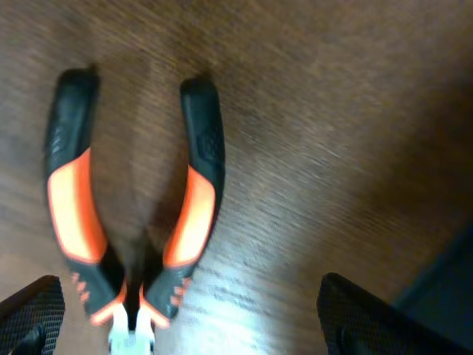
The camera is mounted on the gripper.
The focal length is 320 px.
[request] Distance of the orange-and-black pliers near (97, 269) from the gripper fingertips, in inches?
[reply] around 1.4 inches
